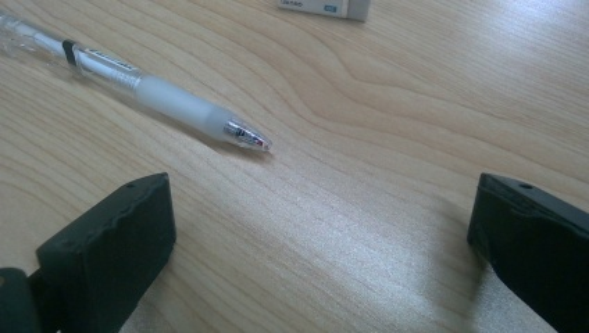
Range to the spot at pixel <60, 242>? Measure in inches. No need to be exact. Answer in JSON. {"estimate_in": 2}
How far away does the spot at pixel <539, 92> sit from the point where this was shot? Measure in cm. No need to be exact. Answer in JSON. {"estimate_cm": 12}
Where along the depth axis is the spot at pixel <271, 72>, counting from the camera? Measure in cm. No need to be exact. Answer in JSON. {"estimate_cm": 13}
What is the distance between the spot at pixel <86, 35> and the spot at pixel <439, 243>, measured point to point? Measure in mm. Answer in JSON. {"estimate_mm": 171}
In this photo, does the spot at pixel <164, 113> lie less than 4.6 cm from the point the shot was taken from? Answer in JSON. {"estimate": false}
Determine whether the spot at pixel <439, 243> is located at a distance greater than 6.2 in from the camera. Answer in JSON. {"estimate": false}
